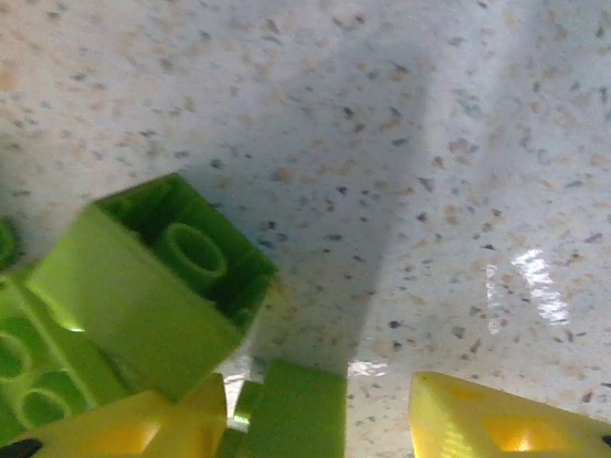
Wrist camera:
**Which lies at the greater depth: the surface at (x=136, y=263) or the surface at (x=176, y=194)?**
the surface at (x=176, y=194)

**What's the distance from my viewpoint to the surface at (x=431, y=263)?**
93mm

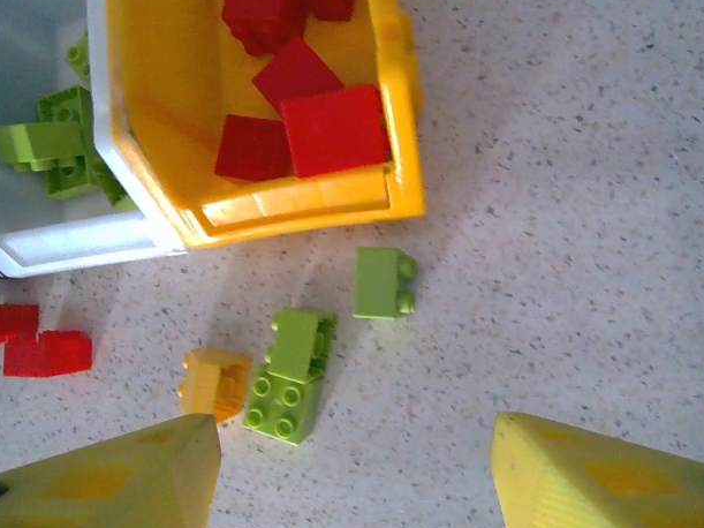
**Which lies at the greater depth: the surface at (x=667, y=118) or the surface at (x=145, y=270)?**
the surface at (x=145, y=270)

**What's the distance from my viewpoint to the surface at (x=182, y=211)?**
208mm

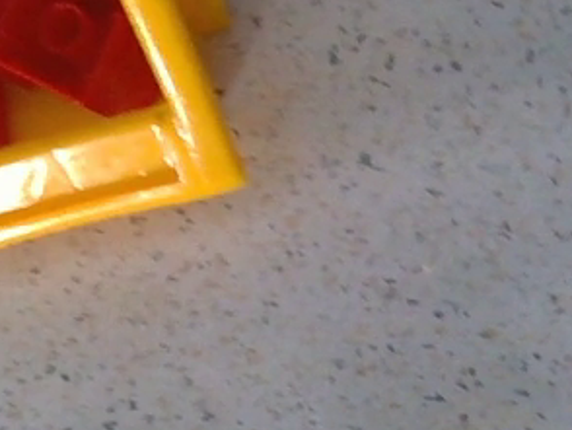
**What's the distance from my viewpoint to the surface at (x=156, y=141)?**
189mm

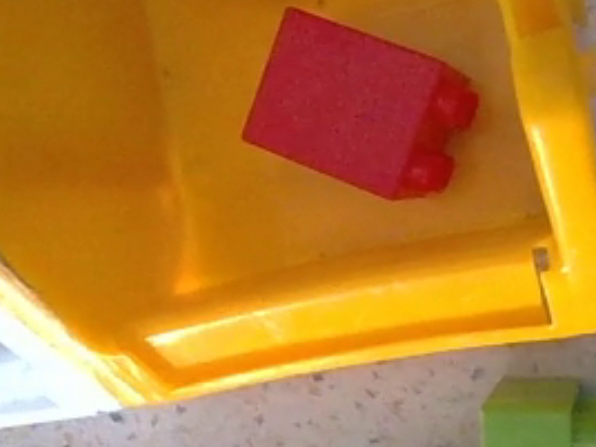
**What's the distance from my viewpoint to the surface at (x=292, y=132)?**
193mm

